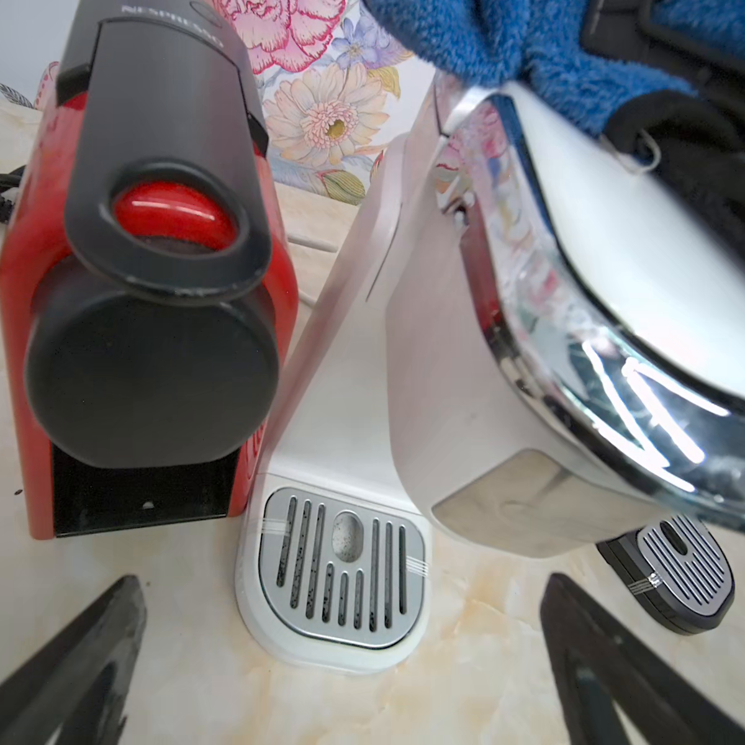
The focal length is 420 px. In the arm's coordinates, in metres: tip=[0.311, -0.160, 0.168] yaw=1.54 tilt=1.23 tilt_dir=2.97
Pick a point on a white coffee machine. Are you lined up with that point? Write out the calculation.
White coffee machine: pixel (547, 381)
Going straight down, the gripper lands at: (222, 688)
Offset right in the image ≈ 0.012 m
Offset up in the image ≈ 0.018 m
Image right, in the arm's axes = (cos(yaw), sin(yaw)) = (cos(1.54), sin(1.54)) = (0.031, 1.000)
Image up, in the arm's axes = (-sin(yaw), cos(yaw)) = (-1.000, 0.031)
Move = offset right × image right + offset up × image up = 0.012 × (0.031, 1.000) + 0.018 × (-1.000, 0.031) = (-0.018, 0.013) m
New position = tip + move = (0.311, -0.160) + (-0.018, 0.013) = (0.293, -0.147) m
Distance to move = √((-0.018)² + 0.013²) = 0.022 m
Lined up (within 0.02 m)? 0.022 ≥ 0.02, so no
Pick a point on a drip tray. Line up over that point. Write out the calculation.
Drip tray: pixel (341, 554)
Going straight down, the gripper lands at: (222, 688)
Offset right in the image ≈ 0.054 m
Offset up in the image ≈ 0.061 m
Image right, in the arm's axes = (cos(yaw), sin(yaw)) = (cos(1.54), sin(1.54)) = (0.031, 1.000)
Image up, in the arm's axes = (-sin(yaw), cos(yaw)) = (-1.000, 0.031)
Move = offset right × image right + offset up × image up = 0.054 × (0.031, 1.000) + 0.061 × (-1.000, 0.031) = (-0.059, 0.056) m
New position = tip + move = (0.311, -0.160) + (-0.059, 0.056) = (0.252, -0.104) m
Distance to move = √((-0.059)² + 0.056²) = 0.081 m
Lined up to begin with (within 0.02 m)? 0.081 ≥ 0.02, so no
